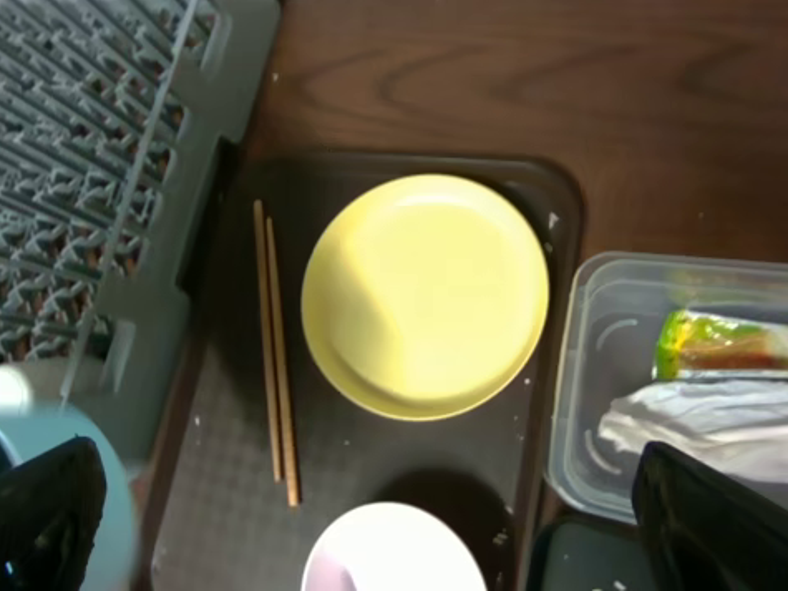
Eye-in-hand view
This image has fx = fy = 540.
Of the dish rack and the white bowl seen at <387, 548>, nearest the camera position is the white bowl.
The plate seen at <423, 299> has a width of 19 cm.
